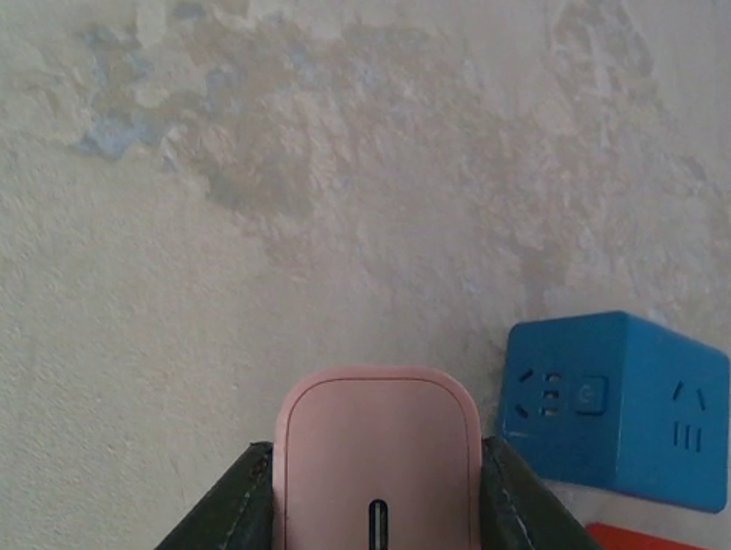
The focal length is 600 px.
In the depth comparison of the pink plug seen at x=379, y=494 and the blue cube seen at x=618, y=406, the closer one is the pink plug.
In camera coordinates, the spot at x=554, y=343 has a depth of 22cm.
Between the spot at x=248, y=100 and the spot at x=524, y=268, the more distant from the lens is the spot at x=524, y=268.
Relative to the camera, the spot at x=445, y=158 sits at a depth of 24cm.
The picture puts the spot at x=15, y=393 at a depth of 16cm.
